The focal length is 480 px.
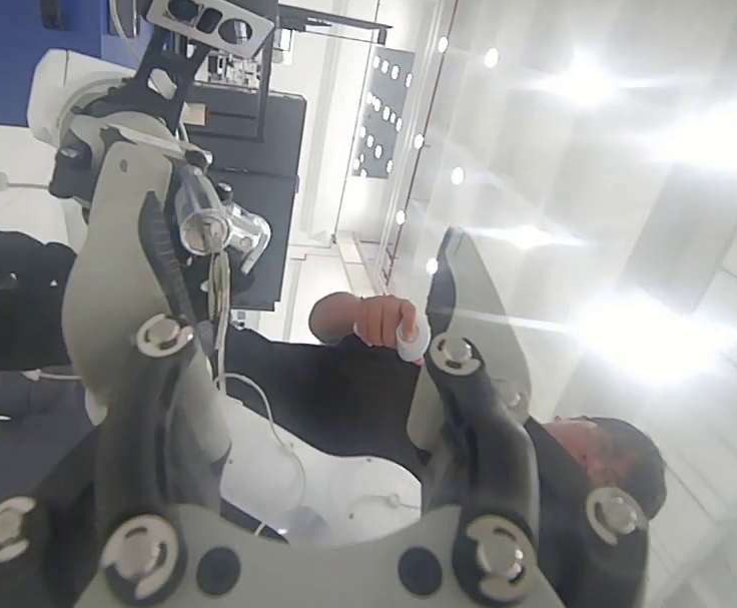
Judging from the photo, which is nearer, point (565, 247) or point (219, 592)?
point (219, 592)

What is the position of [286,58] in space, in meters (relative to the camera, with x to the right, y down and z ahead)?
(-1.041, -3.165, 5.802)

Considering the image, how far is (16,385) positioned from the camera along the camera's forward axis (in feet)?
2.281

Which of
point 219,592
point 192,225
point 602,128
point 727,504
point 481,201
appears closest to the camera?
point 219,592

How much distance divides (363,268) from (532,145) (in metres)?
2.955

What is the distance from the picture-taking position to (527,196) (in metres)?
6.009

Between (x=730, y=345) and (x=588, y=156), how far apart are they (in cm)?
236.9

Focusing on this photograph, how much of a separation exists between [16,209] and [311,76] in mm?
4925

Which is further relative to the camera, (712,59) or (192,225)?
(712,59)

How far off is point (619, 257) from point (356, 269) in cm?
355.5

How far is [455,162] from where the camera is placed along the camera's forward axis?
6.850 metres

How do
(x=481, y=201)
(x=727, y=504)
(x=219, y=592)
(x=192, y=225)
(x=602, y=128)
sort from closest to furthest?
(x=219, y=592) → (x=192, y=225) → (x=727, y=504) → (x=602, y=128) → (x=481, y=201)

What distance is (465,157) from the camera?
22.030 feet

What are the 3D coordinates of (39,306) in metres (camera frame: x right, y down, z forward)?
(-0.148, 0.002, 0.204)

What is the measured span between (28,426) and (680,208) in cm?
563.0

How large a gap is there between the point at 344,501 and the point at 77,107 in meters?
0.434

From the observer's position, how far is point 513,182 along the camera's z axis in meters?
6.136

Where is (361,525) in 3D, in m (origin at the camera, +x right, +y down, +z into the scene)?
(-0.007, 0.217, 0.500)

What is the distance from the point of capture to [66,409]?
714 millimetres

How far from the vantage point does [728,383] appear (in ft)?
14.735

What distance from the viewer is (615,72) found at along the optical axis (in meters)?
5.286

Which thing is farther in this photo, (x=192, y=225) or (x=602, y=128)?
(x=602, y=128)

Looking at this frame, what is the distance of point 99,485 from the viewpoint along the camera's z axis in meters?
0.071
